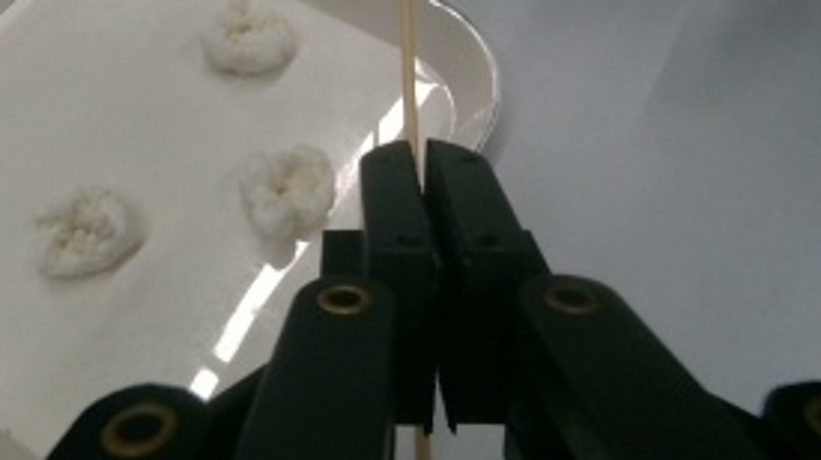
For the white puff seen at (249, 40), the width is 2.1 cm.
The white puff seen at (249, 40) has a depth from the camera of 17.5 cm.
